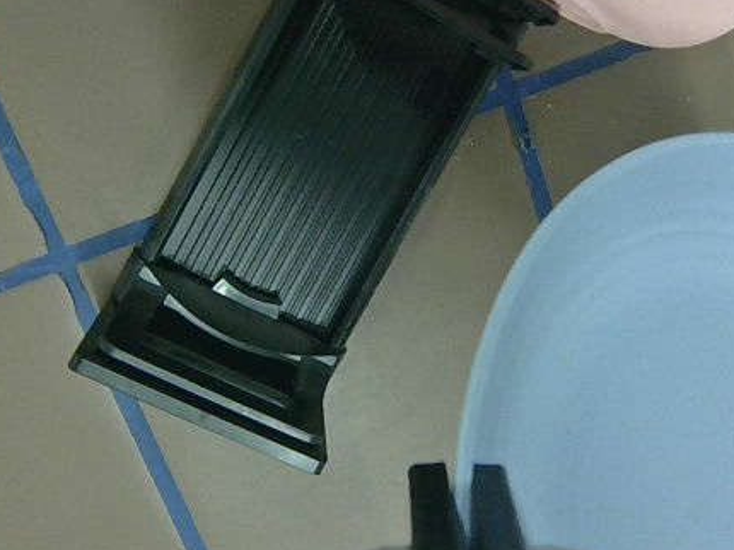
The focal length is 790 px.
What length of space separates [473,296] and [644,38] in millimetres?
200

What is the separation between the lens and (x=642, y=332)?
7.31 inches

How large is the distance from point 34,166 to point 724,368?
32.1 cm

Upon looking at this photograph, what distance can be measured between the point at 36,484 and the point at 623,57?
379 mm

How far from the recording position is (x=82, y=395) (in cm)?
41.2

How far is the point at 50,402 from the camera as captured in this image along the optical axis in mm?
411

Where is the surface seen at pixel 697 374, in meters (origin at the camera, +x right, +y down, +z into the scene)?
(0.079, 0.024, 0.189)

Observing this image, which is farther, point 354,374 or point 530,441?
point 354,374

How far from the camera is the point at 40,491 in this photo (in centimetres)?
42.1

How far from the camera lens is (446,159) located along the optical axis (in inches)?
15.23

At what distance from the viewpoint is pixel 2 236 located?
0.388 m

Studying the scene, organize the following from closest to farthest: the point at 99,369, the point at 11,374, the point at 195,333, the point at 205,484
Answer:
the point at 99,369 < the point at 195,333 < the point at 11,374 < the point at 205,484

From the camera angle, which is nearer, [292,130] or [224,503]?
[292,130]

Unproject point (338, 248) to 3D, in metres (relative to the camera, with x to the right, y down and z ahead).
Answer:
(-0.014, -0.013, 0.394)

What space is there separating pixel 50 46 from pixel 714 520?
0.338 metres

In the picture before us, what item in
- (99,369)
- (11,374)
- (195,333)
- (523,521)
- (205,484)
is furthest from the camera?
(205,484)

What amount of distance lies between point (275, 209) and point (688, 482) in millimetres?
245

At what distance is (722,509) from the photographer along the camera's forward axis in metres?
0.191

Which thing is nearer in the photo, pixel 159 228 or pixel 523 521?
pixel 523 521

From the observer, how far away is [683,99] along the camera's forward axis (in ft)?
1.387

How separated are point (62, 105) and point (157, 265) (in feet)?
0.292

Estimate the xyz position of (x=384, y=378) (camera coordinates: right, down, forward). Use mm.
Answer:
(10, 56, 433)

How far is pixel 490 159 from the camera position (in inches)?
16.27
